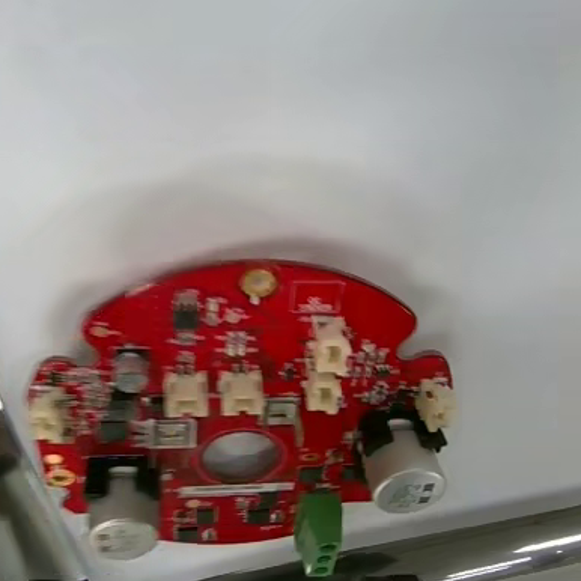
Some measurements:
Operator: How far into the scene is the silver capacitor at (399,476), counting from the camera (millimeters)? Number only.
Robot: 121
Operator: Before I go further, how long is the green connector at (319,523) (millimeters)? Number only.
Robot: 21
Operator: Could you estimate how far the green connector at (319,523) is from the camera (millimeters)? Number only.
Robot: 144
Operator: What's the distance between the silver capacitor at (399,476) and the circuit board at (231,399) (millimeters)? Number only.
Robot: 38
